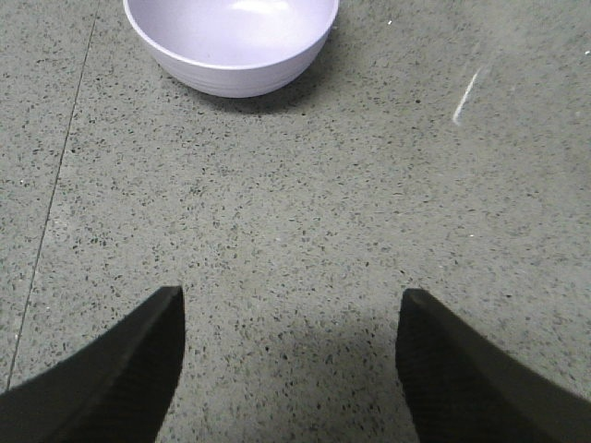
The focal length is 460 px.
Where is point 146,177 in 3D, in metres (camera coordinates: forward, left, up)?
(0.289, 0.094, 0.018)

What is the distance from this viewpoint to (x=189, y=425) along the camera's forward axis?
0.23 metres

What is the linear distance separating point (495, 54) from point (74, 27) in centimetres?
32.2

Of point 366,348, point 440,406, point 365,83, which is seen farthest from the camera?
point 365,83

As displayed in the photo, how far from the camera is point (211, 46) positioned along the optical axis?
1.086 ft

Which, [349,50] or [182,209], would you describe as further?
[349,50]

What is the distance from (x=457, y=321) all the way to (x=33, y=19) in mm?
381

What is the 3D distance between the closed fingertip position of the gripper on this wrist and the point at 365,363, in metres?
0.14

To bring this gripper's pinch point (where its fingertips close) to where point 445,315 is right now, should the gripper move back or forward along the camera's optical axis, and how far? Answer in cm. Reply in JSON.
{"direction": "back", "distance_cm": 1.9}

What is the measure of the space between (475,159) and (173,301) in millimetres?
258

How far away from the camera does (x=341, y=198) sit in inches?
11.40

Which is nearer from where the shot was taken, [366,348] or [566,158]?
[366,348]

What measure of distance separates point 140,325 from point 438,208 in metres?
0.23

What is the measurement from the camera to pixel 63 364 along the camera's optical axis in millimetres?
79

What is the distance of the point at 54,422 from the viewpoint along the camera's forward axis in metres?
0.06

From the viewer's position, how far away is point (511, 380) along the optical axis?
0.08 meters

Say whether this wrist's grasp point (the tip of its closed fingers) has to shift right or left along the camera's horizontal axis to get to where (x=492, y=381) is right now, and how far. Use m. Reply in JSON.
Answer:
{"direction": "right", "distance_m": 0.032}

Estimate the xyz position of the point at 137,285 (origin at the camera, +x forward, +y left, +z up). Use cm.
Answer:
(25.6, 8.8, -4.4)

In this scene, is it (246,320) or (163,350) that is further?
(246,320)

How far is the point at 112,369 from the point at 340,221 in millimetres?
213

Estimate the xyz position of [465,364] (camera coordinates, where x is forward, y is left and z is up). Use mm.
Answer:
(82, -30, -28)

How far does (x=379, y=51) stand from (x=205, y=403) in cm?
27.3

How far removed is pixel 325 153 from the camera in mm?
305

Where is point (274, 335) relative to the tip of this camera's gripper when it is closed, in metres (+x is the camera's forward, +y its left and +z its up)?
(0.127, 0.012, -0.040)

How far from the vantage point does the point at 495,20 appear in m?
0.38

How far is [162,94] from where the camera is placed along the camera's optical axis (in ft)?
1.05

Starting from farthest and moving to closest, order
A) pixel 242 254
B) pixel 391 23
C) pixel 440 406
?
pixel 391 23 > pixel 242 254 > pixel 440 406
